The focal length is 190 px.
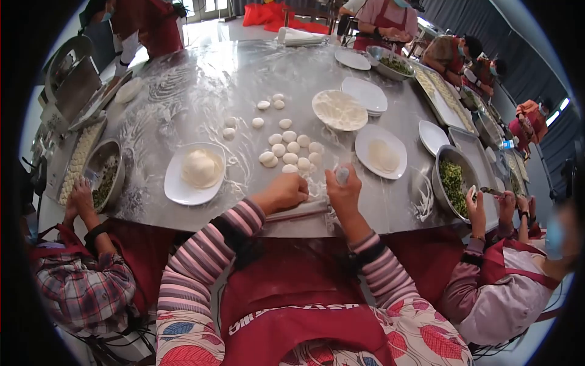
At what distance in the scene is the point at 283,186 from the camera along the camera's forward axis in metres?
0.351

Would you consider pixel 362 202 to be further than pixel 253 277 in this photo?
Yes

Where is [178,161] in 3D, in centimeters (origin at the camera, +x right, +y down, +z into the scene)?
(-34.6, -6.5, 44.0)

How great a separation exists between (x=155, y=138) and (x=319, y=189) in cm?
56.7

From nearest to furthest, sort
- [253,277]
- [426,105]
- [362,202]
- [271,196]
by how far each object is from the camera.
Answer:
1. [271,196]
2. [253,277]
3. [362,202]
4. [426,105]

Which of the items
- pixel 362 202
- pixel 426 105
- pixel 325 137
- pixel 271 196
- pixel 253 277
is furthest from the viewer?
pixel 426 105

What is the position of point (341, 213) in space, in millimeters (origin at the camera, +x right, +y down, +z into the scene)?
(80, 59, 374)

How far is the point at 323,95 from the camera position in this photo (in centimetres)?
54.6

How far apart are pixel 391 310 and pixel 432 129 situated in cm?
70.4

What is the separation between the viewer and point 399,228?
46.1 centimetres

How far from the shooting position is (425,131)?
60.7 cm

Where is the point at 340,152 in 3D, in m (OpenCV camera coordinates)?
(0.109, -0.092, 0.528)

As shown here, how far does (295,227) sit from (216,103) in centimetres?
49.3

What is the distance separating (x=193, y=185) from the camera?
0.416 metres

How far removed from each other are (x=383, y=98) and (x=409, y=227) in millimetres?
484

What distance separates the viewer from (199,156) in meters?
0.450

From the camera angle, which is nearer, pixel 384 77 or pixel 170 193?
pixel 170 193

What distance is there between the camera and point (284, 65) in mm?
678

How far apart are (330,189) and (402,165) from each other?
306 mm

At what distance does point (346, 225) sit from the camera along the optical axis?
37.7 centimetres

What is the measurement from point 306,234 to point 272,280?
0.139m

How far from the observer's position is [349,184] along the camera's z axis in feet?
1.194
